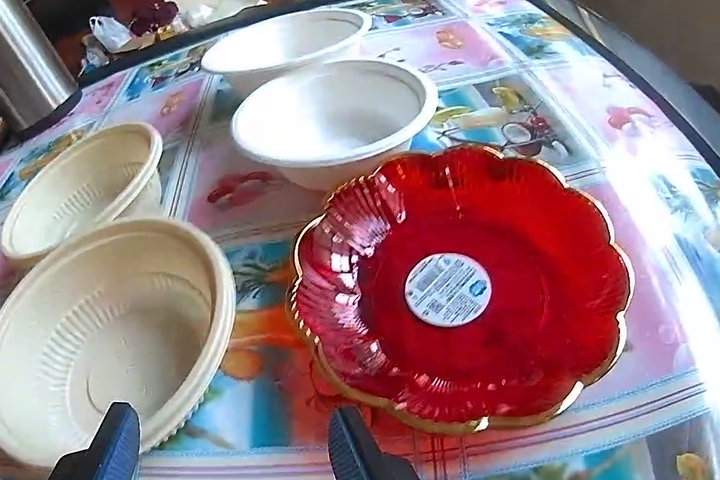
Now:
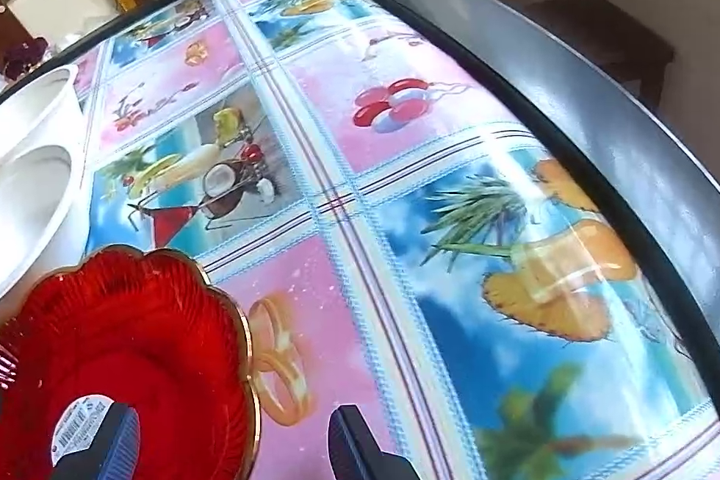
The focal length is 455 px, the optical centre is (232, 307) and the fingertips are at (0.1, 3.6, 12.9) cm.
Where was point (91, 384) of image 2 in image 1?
[444, 246]
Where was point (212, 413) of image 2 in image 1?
[574, 279]
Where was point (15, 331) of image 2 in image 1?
[386, 186]
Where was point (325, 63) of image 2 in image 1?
[574, 79]
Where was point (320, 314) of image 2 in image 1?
[622, 228]
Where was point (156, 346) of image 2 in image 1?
[506, 227]
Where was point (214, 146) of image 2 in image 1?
[503, 110]
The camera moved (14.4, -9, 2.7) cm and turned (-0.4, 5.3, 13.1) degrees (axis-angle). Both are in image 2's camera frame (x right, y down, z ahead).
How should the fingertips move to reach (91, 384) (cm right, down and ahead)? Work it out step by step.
Same point in image 1: (444, 246)
Lens distortion: too large to triangulate
Depth: about 19.9 cm
Right of the camera: about -6.5 cm
Down from the camera: about 3.5 cm
Offset = (right, down, depth) - fingertips = (-6.5, 3.5, 19.9) - (0.1, 3.6, 12.9) = (-6.6, -0.1, 7.0) cm
If I closed now, would that point be between the fingertips? no
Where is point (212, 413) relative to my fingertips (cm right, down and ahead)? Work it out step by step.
Same point in image 1: (574, 279)
Lens distortion: too large to triangulate
Depth: about 15.8 cm
Right of the camera = (x - centre x) * depth / focal length = (212 - 232) * 15.8 / 455 = -0.7 cm
Down from the camera = (y - centre y) * depth / focal length = (413 - 307) * 15.8 / 455 = 3.7 cm
Offset = (right, down, depth) - fingertips = (-0.7, 3.7, 15.8) - (0.1, 3.6, 12.9) = (-0.8, 0.1, 2.9) cm
If I closed now, would that point be between the fingertips? no
